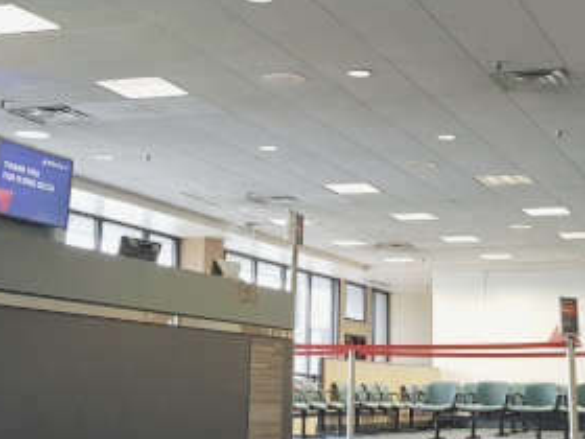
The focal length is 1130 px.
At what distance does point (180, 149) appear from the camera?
526 inches

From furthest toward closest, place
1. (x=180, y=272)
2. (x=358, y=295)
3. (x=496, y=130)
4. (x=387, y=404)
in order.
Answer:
(x=358, y=295), (x=387, y=404), (x=496, y=130), (x=180, y=272)

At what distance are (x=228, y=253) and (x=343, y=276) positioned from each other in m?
5.02

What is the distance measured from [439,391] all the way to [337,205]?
308 centimetres

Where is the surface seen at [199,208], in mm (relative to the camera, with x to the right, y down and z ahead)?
(-1408, -187, 17569)

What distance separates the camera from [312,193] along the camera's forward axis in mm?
15871

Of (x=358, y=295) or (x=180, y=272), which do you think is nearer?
(x=180, y=272)

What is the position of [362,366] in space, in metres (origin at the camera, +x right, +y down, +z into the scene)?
(1.27, 2.62, 20.40)

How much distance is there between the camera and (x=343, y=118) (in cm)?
1149

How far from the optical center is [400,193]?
1559 centimetres

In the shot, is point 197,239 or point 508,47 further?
point 197,239

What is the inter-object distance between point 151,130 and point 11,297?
709cm

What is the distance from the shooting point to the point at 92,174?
15.2 metres

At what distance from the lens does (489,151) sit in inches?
503

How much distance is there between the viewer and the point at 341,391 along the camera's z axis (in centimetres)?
1728

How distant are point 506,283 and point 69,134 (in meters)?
13.1

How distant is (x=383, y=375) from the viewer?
20973 millimetres

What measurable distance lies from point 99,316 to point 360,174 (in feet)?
27.8

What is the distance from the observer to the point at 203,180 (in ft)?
50.0

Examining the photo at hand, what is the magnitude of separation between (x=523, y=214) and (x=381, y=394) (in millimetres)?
3619

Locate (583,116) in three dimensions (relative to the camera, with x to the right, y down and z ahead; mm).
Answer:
(2916, -1030, 11076)

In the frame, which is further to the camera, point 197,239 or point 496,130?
point 197,239

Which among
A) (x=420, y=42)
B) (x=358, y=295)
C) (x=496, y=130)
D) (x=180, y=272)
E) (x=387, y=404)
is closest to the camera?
(x=180, y=272)
